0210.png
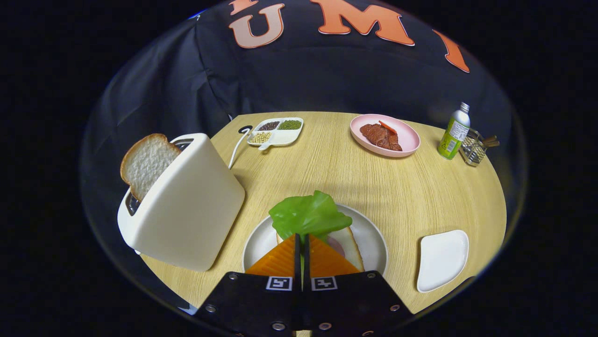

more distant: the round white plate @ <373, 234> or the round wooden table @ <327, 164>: the round wooden table
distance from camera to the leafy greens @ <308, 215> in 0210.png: 149 millimeters
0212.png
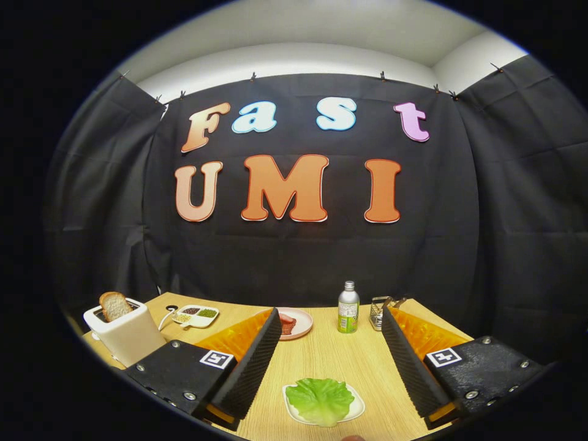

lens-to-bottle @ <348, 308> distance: 492 millimeters
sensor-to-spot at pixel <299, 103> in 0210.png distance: 675 millimeters
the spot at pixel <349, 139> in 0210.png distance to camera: 401 millimeters
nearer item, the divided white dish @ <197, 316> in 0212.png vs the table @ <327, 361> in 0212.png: the table
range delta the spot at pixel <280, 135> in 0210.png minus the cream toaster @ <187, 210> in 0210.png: 288 millimeters
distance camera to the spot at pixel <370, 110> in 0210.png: 563 millimeters
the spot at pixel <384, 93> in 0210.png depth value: 471 millimeters
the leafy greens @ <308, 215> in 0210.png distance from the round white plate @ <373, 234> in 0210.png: 116 millimeters
